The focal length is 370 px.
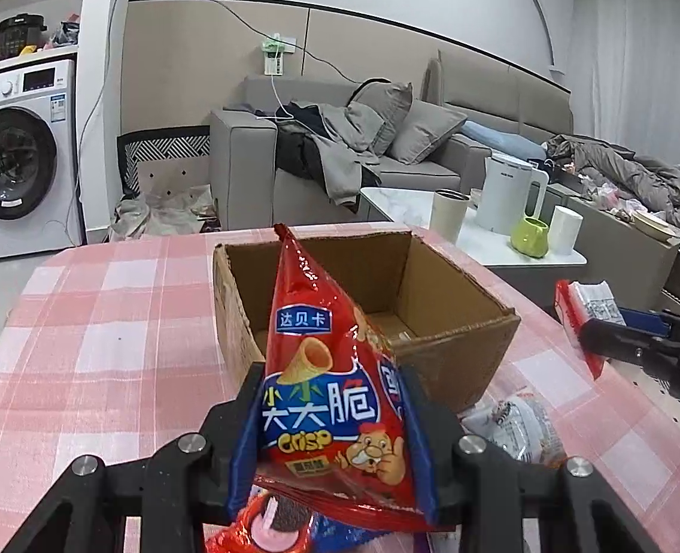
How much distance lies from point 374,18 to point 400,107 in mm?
1073

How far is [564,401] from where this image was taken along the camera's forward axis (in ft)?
1.296

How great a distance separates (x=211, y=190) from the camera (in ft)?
8.185

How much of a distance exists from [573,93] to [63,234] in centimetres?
530.9

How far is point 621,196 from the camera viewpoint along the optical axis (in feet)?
4.585

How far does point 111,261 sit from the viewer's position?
1.839 feet

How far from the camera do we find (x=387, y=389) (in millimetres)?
92

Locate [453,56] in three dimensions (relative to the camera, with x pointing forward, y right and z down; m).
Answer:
(2.960, 1.095, -2.109)

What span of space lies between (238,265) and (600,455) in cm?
47.5

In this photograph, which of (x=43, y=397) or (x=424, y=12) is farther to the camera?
(x=424, y=12)

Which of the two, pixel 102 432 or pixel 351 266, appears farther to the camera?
pixel 351 266

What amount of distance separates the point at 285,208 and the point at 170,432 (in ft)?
6.031

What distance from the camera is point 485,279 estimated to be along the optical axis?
2.271 feet

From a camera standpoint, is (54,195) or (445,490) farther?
(54,195)

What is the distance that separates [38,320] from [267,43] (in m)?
2.745

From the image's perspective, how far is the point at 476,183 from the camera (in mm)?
2440

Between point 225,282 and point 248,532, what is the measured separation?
21.0 centimetres

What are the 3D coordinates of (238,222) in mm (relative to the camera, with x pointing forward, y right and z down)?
(1969, -559, -298)

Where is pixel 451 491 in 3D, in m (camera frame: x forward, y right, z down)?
(0.062, 0.022, 0.043)

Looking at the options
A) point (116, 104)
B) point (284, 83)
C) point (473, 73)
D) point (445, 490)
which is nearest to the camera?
point (445, 490)

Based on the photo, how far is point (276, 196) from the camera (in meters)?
2.002

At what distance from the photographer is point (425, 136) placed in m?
2.525

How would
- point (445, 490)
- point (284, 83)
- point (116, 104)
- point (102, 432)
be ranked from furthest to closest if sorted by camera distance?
point (284, 83), point (116, 104), point (102, 432), point (445, 490)
